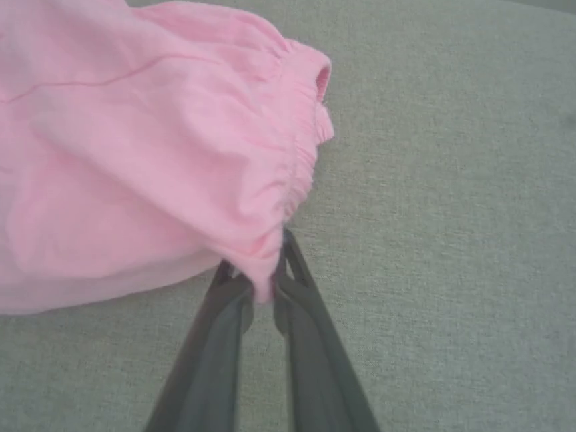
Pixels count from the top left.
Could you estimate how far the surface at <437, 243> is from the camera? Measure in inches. 8.3
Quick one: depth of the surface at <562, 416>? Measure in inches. 7.4
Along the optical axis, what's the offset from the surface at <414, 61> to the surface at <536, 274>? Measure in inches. -1.9
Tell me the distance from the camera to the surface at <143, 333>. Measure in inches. 6.9
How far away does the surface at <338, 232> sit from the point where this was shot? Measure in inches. 8.0
